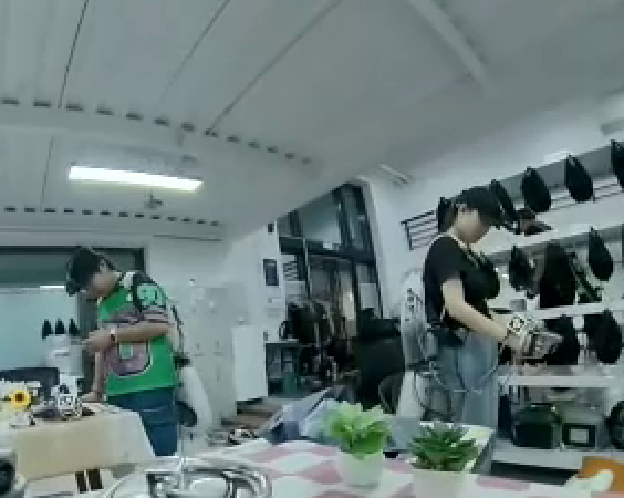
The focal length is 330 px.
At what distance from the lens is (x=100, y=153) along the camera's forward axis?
104.91 inches

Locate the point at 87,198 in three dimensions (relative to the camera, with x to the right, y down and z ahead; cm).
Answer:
(-240.7, -71.7, 325.5)

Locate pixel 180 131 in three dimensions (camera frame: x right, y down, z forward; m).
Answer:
(-1.021, -1.034, 2.727)

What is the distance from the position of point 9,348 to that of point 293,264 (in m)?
4.35

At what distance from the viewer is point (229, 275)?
190.71 inches

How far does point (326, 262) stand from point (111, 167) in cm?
412.4

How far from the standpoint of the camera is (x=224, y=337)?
411.9 cm

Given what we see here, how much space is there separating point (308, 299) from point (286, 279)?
18.64 inches

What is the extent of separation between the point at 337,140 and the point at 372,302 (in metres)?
3.57

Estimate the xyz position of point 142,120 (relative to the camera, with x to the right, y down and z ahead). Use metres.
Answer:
(-1.243, -1.100, 2.483)

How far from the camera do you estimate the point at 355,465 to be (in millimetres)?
352

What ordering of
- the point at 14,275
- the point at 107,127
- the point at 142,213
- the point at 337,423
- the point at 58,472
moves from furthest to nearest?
the point at 142,213
the point at 14,275
the point at 107,127
the point at 58,472
the point at 337,423

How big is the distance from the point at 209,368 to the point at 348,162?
9.257 feet

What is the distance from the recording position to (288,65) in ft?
7.97

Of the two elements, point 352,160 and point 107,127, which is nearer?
point 107,127

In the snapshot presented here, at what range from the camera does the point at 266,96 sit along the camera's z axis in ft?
8.81

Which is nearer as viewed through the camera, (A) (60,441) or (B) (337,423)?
(B) (337,423)

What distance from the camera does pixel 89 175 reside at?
2333mm

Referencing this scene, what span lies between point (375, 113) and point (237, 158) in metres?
1.28

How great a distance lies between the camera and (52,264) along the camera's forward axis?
10.976 feet

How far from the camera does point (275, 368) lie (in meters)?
4.76

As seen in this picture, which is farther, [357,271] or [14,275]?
[357,271]

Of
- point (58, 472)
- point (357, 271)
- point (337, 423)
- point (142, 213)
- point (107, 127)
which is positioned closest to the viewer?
point (337, 423)
